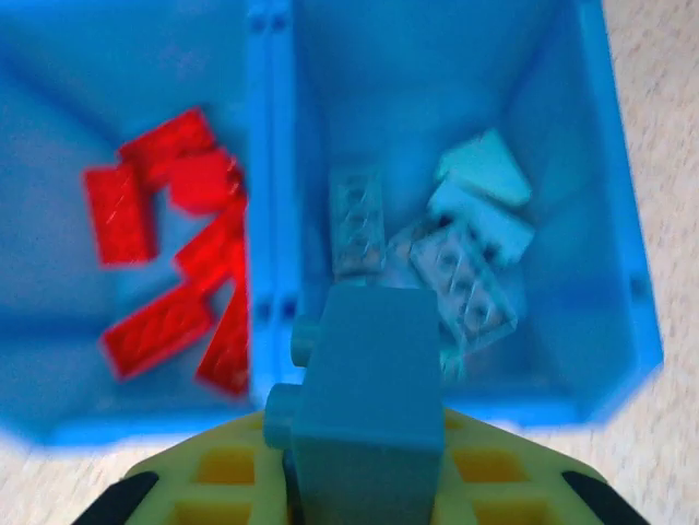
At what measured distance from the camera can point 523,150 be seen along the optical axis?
26.5 centimetres

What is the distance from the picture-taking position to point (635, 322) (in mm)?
168

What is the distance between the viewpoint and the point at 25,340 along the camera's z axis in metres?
0.220

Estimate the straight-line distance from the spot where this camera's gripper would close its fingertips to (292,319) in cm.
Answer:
8.8

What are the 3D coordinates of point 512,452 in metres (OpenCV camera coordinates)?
(0.026, 0.029, 0.067)

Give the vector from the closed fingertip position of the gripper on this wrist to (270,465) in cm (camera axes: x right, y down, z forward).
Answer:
(-1.4, -0.4, -2.7)

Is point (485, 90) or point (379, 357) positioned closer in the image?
point (379, 357)

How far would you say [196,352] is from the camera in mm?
284

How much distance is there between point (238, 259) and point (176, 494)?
219 mm

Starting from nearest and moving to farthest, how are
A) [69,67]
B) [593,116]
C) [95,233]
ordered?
[593,116] → [69,67] → [95,233]

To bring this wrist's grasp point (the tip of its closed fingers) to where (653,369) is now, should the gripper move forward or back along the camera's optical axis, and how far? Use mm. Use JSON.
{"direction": "forward", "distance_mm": 73}

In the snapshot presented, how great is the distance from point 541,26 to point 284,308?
198 mm

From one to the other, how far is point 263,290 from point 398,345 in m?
0.120

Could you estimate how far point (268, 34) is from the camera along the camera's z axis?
7.81 inches

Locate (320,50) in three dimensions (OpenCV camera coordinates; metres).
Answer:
(-0.017, -0.124, 0.243)

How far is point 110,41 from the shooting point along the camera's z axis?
230mm

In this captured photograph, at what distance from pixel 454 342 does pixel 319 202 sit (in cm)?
11.2

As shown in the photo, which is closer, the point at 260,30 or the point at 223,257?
the point at 260,30

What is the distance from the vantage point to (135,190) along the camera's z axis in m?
0.275

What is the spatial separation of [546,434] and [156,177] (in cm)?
30.5

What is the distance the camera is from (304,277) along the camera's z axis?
184 millimetres

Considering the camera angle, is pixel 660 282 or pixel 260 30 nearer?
pixel 260 30

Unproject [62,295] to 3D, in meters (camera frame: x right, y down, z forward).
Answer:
(-0.169, 0.017, 0.248)

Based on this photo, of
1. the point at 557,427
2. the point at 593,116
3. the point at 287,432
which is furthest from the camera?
the point at 557,427

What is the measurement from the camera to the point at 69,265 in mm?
255

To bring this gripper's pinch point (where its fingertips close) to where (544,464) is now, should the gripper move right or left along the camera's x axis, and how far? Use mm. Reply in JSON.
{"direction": "right", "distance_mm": 28}

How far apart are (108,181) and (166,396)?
145mm
